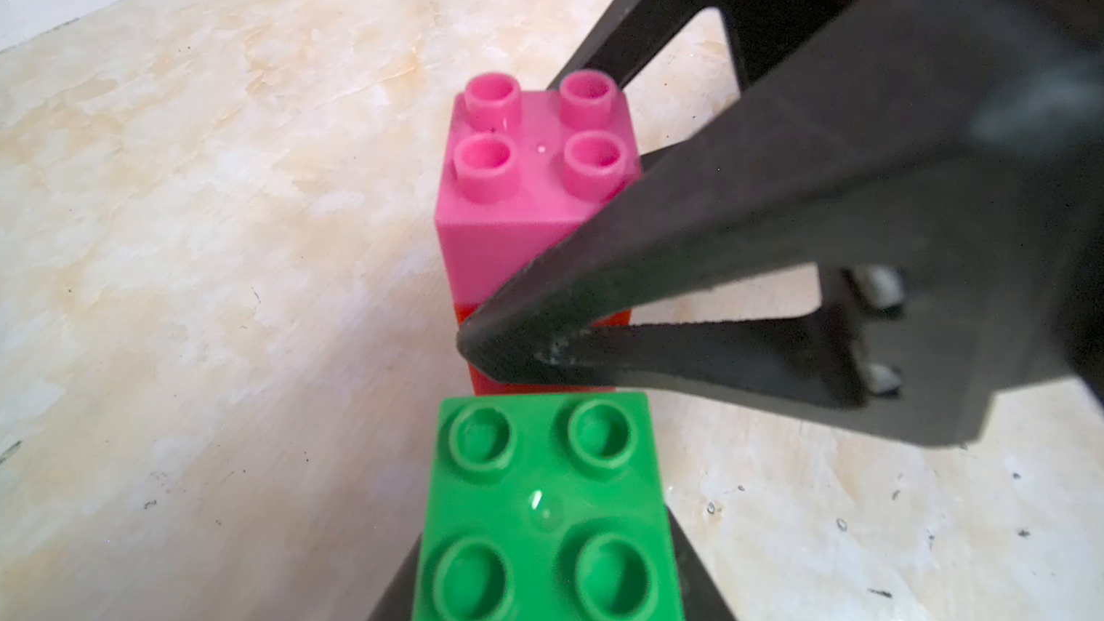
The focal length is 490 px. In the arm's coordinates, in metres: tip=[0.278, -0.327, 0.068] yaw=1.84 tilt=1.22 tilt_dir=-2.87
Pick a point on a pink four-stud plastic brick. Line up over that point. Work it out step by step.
Pink four-stud plastic brick: pixel (523, 203)
Where the gripper would land: (546, 536)
Offset right in the picture ≈ -0.002 m
Offset up in the picture ≈ 0.029 m
Picture right, in the arm's axes = (cos(yaw), sin(yaw)) = (cos(1.84), sin(1.84)) = (-0.266, 0.964)
Picture up, in the arm's axes = (-sin(yaw), cos(yaw)) = (-0.964, -0.266)
Move = offset right × picture right + offset up × picture up = -0.002 × (-0.266, 0.964) + 0.029 × (-0.964, -0.266) = (-0.027, -0.010) m
Target = tip + move = (0.278, -0.327) + (-0.027, -0.010) = (0.251, -0.337) m
Length of the move = √((-0.027)² + (-0.010)²) = 0.029 m
Lined up before the move (within 0.02 m)? 0.029 ≥ 0.02, so no
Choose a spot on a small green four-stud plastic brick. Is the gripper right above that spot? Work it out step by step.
Small green four-stud plastic brick: pixel (549, 538)
Where the gripper would land: (546, 536)
Offset right in the picture ≈ 0.000 m
Offset up in the picture ≈ -0.009 m
Picture right, in the arm's axes = (cos(yaw), sin(yaw)) = (cos(1.84), sin(1.84)) = (-0.266, 0.964)
Picture up, in the arm's axes = (-sin(yaw), cos(yaw)) = (-0.964, -0.266)
Move = offset right × picture right + offset up × picture up = 0.000 × (-0.266, 0.964) + (-0.009) × (-0.964, -0.266) = (0.009, 0.002) m
Target = tip + move = (0.278, -0.327) + (0.009, 0.002) = (0.287, -0.325) m
Length of the move = √(0.009² + 0.002²) = 0.009 m
Lined up (within 0.02 m)? 0.009 < 0.02, so yes
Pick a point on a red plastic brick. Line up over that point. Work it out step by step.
Red plastic brick: pixel (465, 309)
Where the gripper would land: (546, 536)
Offset right in the picture ≈ -0.014 m
Offset up in the picture ≈ 0.026 m
Picture right, in the arm's axes = (cos(yaw), sin(yaw)) = (cos(1.84), sin(1.84)) = (-0.266, 0.964)
Picture up, in the arm's axes = (-sin(yaw), cos(yaw)) = (-0.964, -0.266)
Move = offset right × picture right + offset up × picture up = -0.014 × (-0.266, 0.964) + 0.026 × (-0.964, -0.266) = (-0.021, -0.020) m
Target = tip + move = (0.278, -0.327) + (-0.021, -0.020) = (0.257, -0.347) m
Length of the move = √((-0.021)² + (-0.020)²) = 0.029 m
Lined up before the move (within 0.02 m)? 0.029 ≥ 0.02, so no
